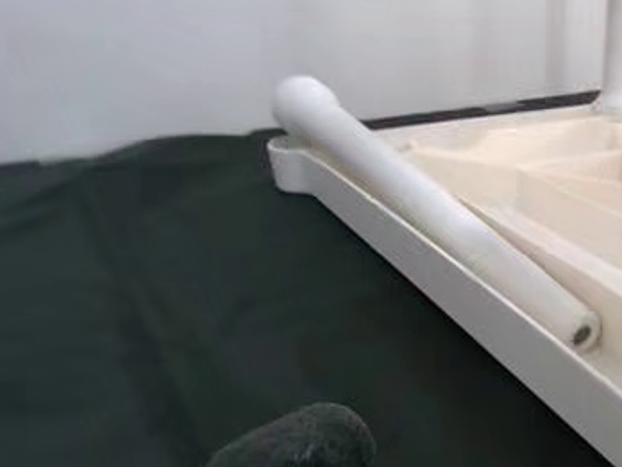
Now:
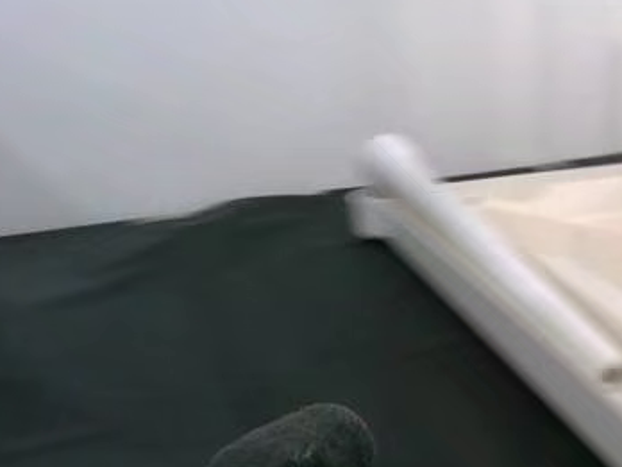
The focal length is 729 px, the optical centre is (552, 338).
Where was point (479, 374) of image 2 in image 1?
[421, 322]
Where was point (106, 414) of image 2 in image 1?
out of view
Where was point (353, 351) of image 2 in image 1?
[281, 300]
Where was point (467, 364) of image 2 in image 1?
[408, 311]
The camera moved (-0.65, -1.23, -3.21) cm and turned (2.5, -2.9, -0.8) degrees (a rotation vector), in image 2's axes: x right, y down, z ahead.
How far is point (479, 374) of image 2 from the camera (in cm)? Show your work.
In image 1: (421, 322)
Lens distortion: small
Without the rotation = (421, 322) rotated by (-2.5, 2.9, 0.8) degrees = (459, 352)
Shift in y = 352 − 374 = -22 px
Pixels from centre = 352 − 338 = 14 px
Depth = (focal length × move down − pixels from centre × move ahead) ÷ shift = (729 × (-1.23) − 14 × (-3.21)) ÷ (-22) = (-896.67 − (-44.94)) ÷ (-22) = -851.73 ÷ (-22) = 38.7 cm
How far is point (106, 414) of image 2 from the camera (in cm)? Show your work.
In image 1: out of view, so can't triangulate
Depth by eye ≈ 33.9 cm
